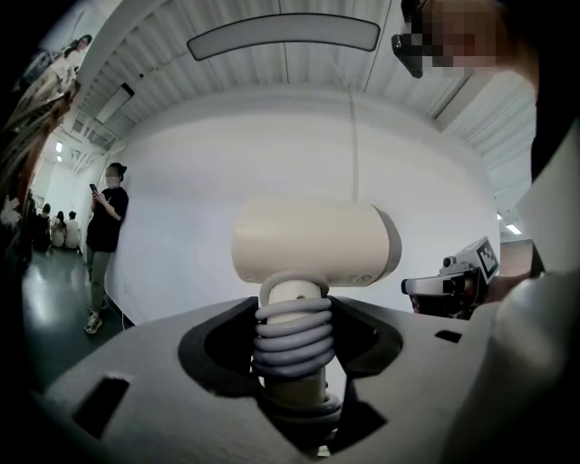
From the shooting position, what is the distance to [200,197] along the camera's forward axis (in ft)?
2.623

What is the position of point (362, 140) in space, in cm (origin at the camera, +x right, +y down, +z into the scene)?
(49.0, -61.9, 77.2)

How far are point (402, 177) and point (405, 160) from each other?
15.7 cm

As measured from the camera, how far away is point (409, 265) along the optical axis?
63.3 centimetres

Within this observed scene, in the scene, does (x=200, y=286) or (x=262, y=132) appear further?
(x=262, y=132)

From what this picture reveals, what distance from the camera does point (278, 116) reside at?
857mm

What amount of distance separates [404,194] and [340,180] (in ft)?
1.425

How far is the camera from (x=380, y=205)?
0.698 metres

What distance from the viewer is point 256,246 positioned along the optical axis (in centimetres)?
9.7

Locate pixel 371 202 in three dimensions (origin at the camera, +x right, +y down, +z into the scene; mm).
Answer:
(458, -158, 703)

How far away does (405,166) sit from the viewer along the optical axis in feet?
2.368

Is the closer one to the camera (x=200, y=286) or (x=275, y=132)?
(x=200, y=286)

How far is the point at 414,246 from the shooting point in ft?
2.119

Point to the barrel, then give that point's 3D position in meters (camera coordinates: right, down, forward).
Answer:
[312, 240], at (0.015, 0.007, 0.096)

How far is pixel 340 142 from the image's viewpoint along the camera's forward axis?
77.9cm

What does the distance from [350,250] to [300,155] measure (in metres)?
0.842

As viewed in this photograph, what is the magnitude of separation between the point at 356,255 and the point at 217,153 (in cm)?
111.1

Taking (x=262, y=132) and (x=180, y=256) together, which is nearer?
(x=180, y=256)
